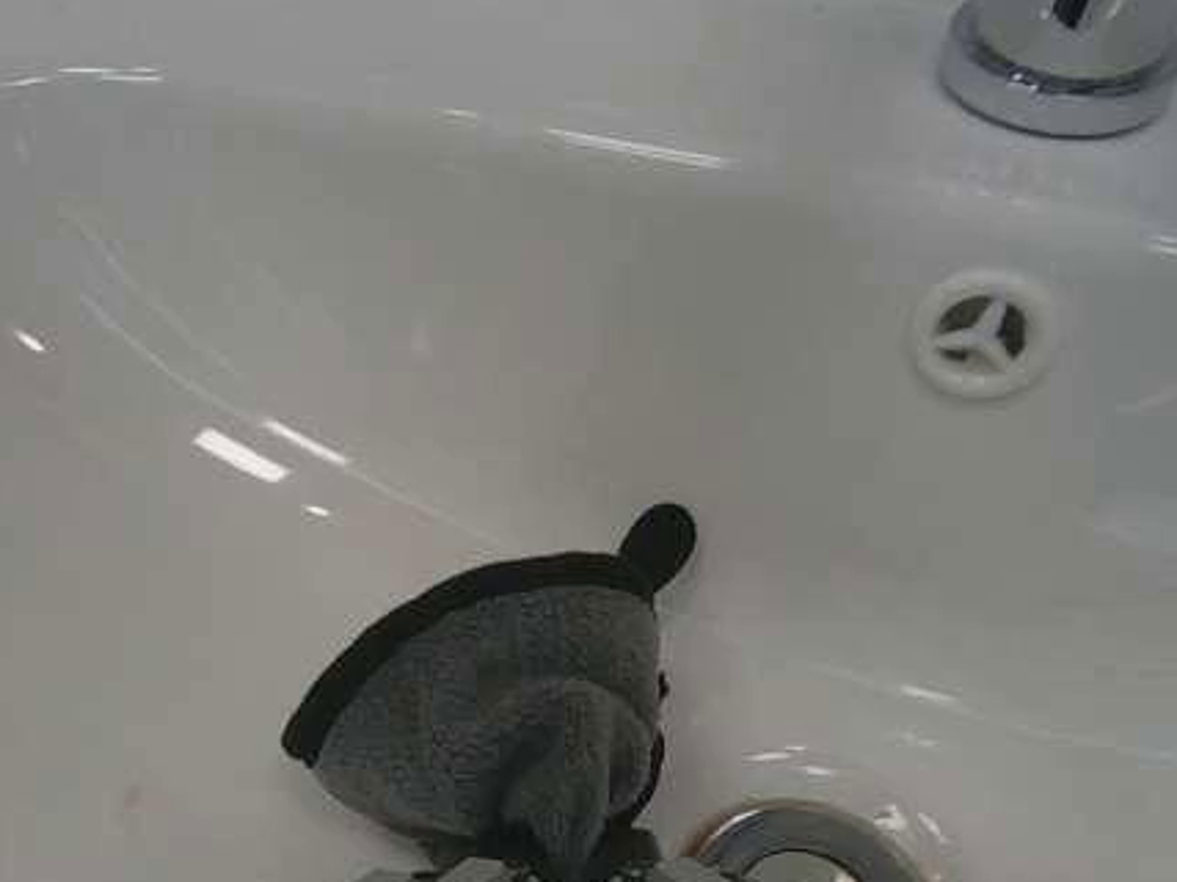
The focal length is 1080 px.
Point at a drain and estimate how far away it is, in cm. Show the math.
Position in the image: (982, 329)
Endpoints: (984, 271), (984, 398)
Span in the image = 398 - 271 = 127 px
Actual span ~ 2.7 cm
Distance = focal length * actual span / span in the image = 1080 * 2.7 / 127 = 23.0 cm
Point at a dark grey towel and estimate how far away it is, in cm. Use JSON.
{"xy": [486, 718], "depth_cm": 19.5}
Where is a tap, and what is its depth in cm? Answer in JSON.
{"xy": [1062, 48], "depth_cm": 22.6}
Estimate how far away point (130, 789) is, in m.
0.260
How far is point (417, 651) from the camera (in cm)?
20.1
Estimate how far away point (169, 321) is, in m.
0.277
